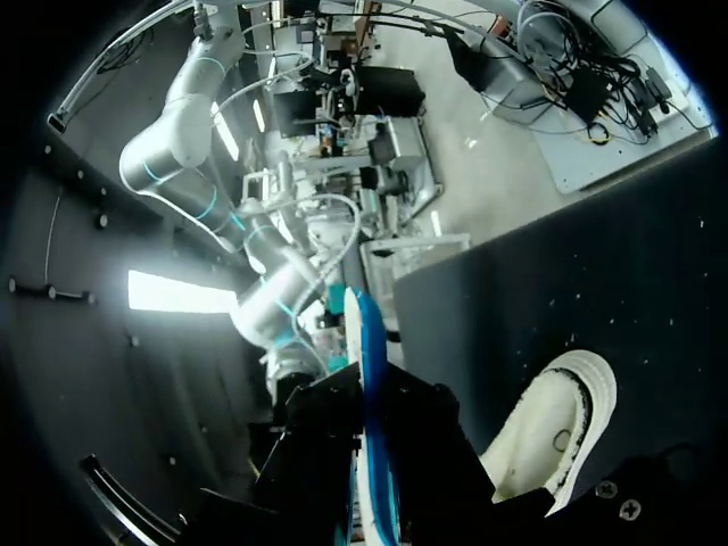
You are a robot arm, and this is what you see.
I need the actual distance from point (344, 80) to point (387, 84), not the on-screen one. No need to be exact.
~0.5 meters
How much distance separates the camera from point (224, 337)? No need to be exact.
~3.7 meters
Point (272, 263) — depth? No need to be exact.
~0.4 meters
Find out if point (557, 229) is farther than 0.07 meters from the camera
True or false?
true
